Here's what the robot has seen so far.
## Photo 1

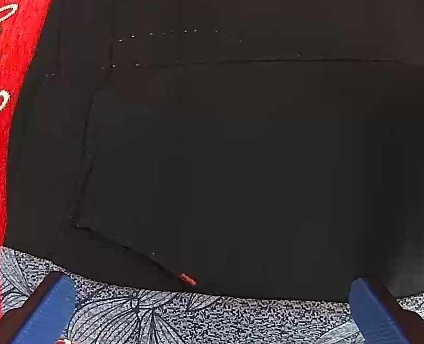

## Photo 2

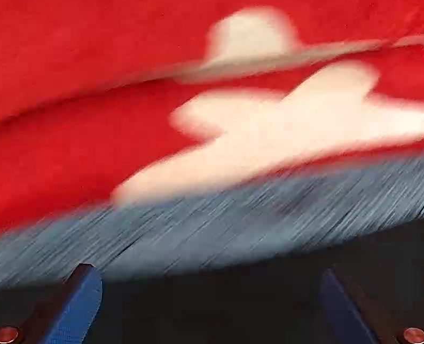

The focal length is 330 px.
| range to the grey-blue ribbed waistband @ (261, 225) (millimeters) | 142 |
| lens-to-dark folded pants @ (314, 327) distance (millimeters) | 127 |
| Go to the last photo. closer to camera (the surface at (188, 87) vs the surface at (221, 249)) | surface at (221, 249) |
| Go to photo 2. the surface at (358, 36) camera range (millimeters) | 167 |
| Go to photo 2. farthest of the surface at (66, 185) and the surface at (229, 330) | surface at (66, 185) |
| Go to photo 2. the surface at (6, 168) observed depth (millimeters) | 173 |
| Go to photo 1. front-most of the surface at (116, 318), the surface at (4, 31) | surface at (116, 318) |
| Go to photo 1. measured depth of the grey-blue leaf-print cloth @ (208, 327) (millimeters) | 169 |
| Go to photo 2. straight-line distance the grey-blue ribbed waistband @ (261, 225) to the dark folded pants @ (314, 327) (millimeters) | 52 |
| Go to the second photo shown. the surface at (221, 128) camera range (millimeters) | 173 |
